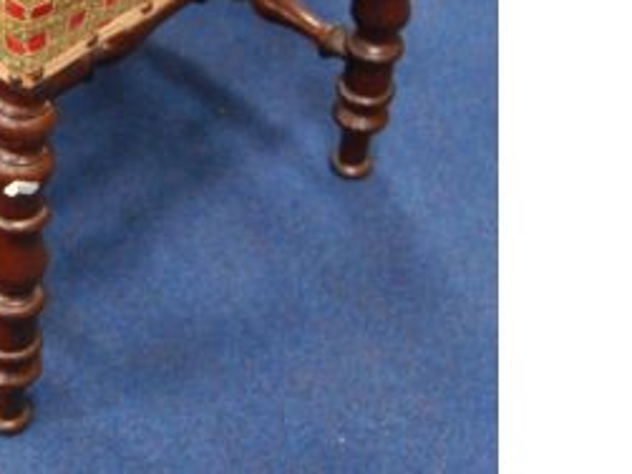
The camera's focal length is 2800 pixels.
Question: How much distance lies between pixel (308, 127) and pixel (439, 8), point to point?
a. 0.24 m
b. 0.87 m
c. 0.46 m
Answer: a

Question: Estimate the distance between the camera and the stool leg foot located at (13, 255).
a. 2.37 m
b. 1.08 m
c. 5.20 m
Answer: a

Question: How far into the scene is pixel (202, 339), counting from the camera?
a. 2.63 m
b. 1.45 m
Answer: a

